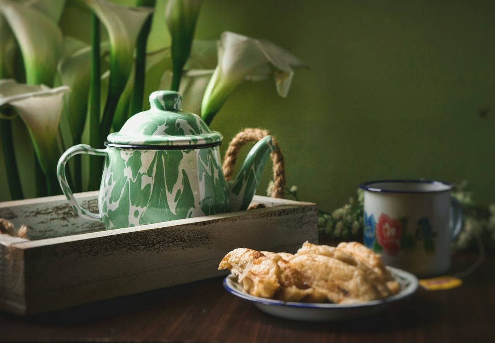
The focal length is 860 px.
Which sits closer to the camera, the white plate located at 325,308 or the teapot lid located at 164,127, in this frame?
Should be the white plate.
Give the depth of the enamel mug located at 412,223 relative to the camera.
Maybe 751 mm.
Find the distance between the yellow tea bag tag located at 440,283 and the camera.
Depth: 759 mm.
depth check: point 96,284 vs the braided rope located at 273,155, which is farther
Probably the braided rope located at 273,155.
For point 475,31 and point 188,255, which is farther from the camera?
Looks like point 475,31.
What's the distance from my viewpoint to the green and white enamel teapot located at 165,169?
815 mm from the camera.
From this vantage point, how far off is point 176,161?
819 mm, roughly.
